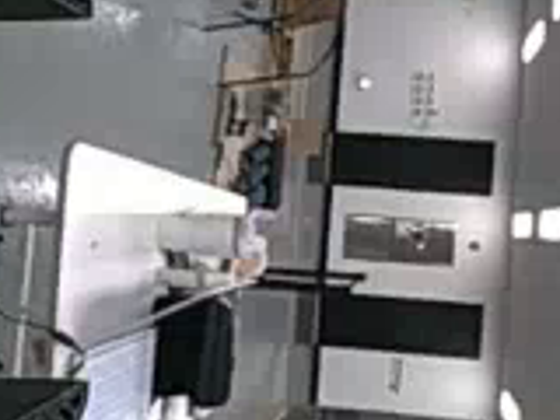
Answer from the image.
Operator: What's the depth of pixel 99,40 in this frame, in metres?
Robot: Pixel 99,40 sits about 3.001 metres away.
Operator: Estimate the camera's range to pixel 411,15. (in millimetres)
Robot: Roughly 7980 millimetres.
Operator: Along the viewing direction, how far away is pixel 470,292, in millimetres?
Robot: About 8314 millimetres from the camera.
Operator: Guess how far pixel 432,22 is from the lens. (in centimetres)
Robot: Somewhere near 797.2 centimetres.
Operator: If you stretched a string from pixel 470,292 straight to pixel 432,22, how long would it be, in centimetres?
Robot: Estimated: 299.1 centimetres.
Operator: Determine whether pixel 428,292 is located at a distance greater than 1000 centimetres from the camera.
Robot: no
